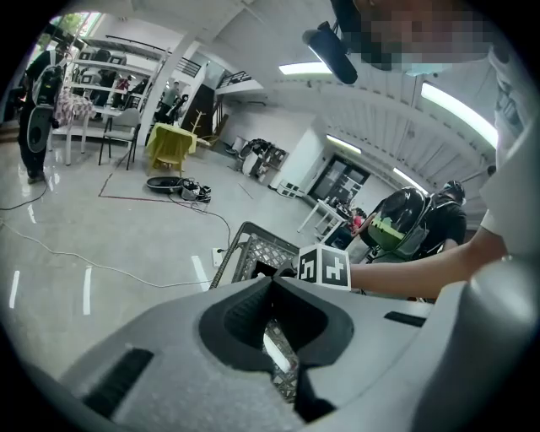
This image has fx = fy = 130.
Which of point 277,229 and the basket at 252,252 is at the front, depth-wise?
the basket at 252,252
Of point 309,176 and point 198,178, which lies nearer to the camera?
point 198,178
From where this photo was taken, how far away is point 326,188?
505 cm
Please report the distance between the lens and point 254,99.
424 cm
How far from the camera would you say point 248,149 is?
360 cm
